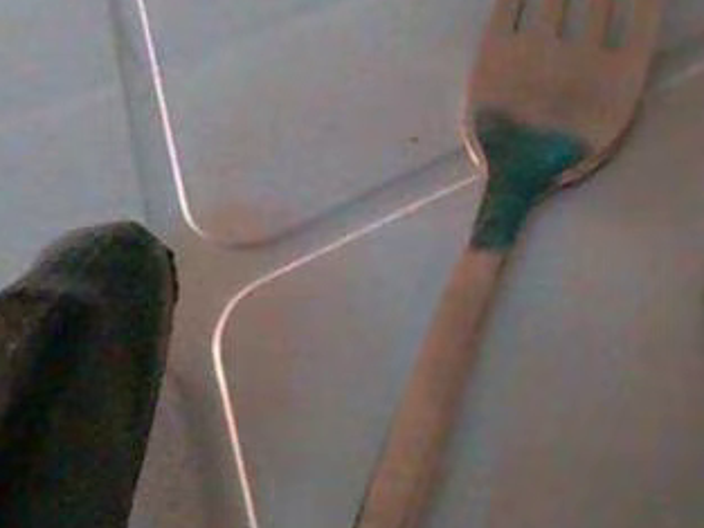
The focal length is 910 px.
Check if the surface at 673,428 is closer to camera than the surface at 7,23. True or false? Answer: True
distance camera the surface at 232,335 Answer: 109 mm
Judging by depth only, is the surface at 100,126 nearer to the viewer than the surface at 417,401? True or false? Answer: False
